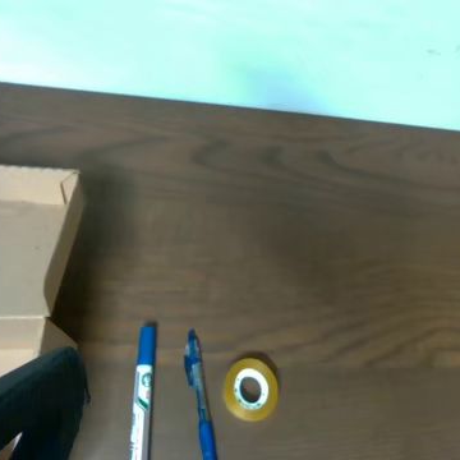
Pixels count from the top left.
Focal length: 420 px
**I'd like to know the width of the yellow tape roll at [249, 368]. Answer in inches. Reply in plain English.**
For the yellow tape roll at [249, 368], the width is 2.1 inches.

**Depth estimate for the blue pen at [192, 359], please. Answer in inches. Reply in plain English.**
The distance between the lens and the blue pen at [192, 359] is 16.6 inches.

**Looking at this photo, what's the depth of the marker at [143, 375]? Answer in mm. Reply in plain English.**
From where the picture was taken, the marker at [143, 375] is about 397 millimeters away.

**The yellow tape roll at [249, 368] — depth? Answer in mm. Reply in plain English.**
From where the picture was taken, the yellow tape roll at [249, 368] is about 417 millimeters away.

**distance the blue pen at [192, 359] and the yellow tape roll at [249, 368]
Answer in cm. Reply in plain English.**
The direct distance between the blue pen at [192, 359] and the yellow tape roll at [249, 368] works out to 5.9 centimeters.

